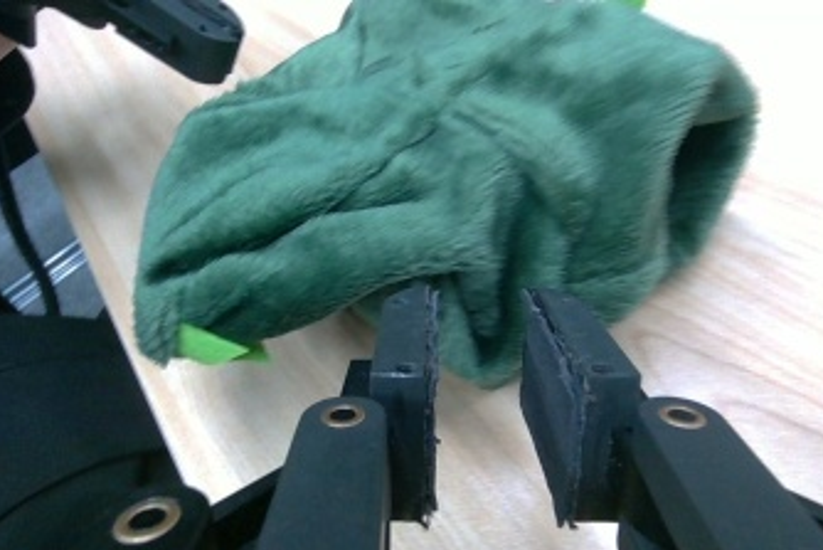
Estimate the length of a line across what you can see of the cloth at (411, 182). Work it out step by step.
Real size ≈ 16.3 cm
Edges: (162, 164), (720, 206)
Size in pixels = √((720 − 162)² + (206 − 164)²) = 560 px
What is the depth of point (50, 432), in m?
0.190
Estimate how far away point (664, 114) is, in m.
0.119
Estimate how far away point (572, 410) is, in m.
0.076
